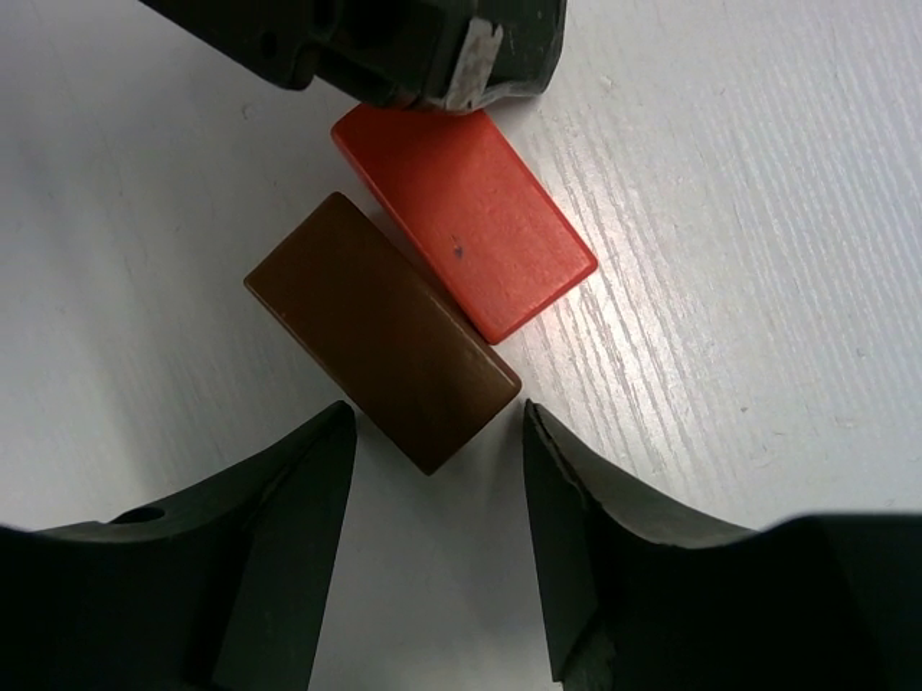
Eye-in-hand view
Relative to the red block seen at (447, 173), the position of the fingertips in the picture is lower.
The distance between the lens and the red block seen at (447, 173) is 0.120 m.
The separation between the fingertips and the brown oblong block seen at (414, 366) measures 0.031 m.
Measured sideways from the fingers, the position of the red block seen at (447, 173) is 0.003 m right.
